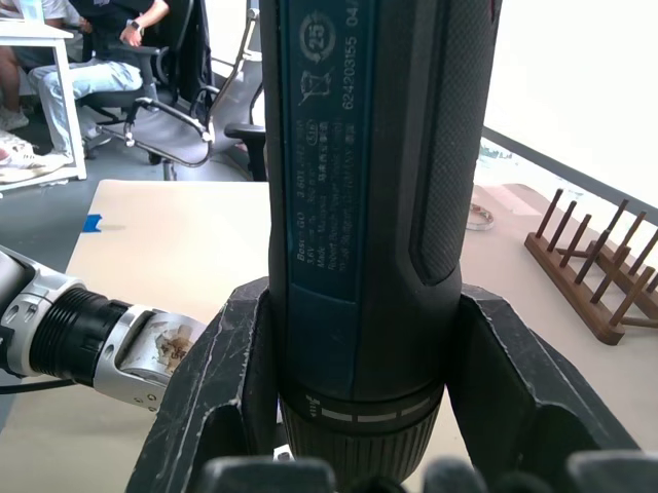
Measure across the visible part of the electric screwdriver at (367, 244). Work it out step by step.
Real size ≈ 3.3 cm
Edges: (270, 244), (461, 244)
Size in the image = 461 - 270 = 191 px
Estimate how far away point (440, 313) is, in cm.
7.3
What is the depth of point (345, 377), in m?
0.074
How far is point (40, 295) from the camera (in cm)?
26.3
